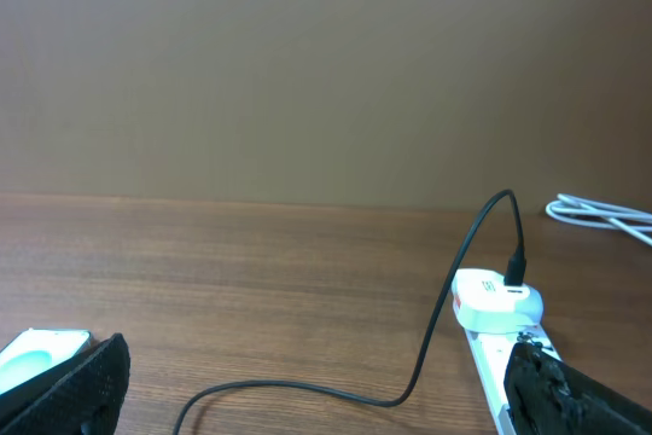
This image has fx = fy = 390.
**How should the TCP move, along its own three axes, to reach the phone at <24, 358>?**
Left 0.250 m, down 0.174 m and forward 0.175 m.

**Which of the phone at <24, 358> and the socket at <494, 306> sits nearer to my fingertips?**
The socket.

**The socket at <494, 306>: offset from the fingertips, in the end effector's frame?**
Right 0.146 m, down 0.134 m and forward 0.196 m.

